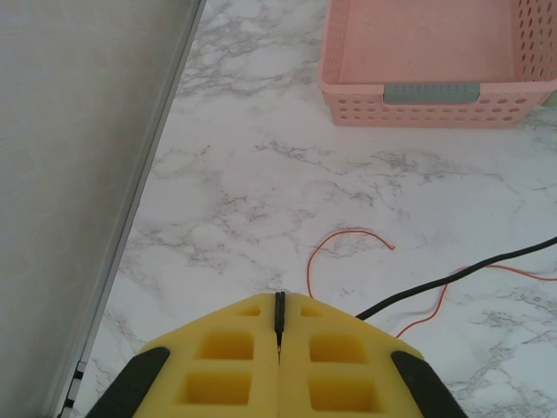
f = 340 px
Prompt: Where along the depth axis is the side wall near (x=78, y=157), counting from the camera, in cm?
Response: roughly 41.2 cm

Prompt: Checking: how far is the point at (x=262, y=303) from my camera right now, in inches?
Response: roughly 3.3 in

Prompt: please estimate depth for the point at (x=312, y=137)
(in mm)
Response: roughly 409 mm

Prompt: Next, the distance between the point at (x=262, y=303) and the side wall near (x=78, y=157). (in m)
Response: roughly 0.415 m

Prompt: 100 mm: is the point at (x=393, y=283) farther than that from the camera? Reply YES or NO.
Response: YES

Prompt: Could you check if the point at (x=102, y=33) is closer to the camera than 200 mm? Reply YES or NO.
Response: NO

